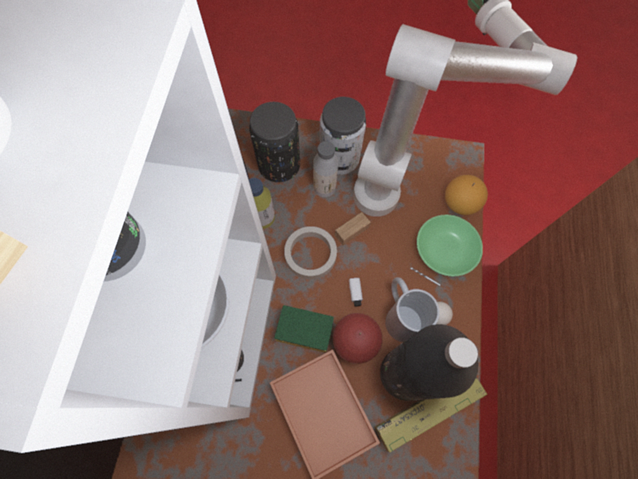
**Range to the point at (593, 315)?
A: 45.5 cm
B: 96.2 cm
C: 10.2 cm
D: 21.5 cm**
B: 96.2 cm

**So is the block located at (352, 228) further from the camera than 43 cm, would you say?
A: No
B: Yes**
B: Yes

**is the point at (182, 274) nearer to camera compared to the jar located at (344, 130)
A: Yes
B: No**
A: Yes

